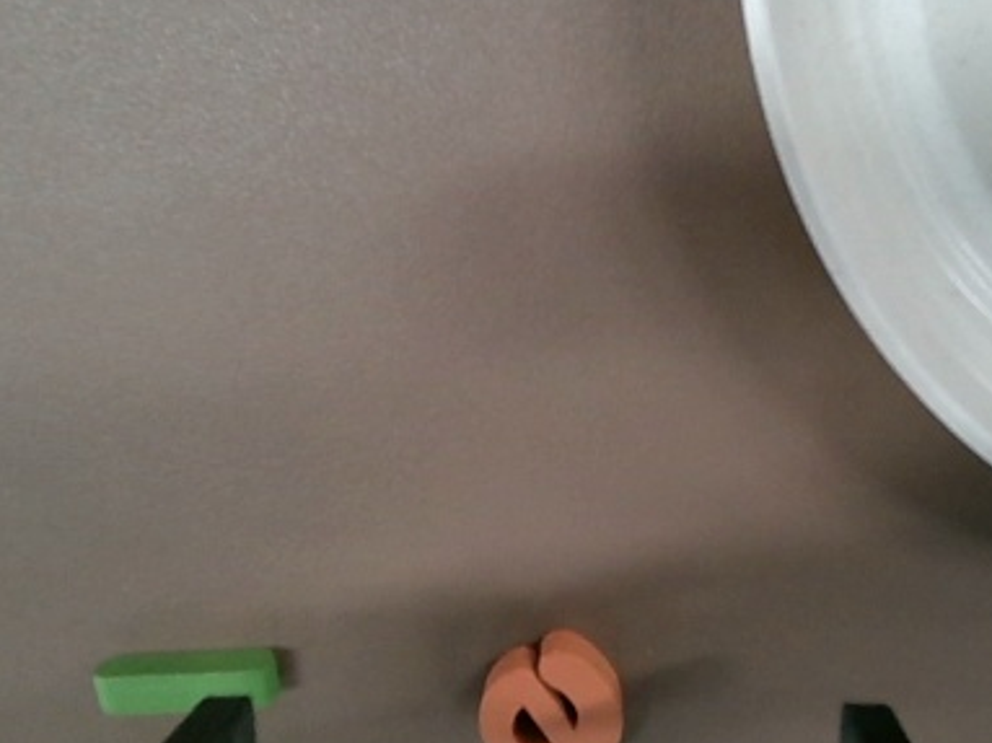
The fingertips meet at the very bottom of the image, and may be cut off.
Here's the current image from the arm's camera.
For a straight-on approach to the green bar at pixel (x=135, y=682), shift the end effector 3.0 in left and 0.1 in up.
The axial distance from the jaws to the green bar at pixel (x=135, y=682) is 0.6 in.
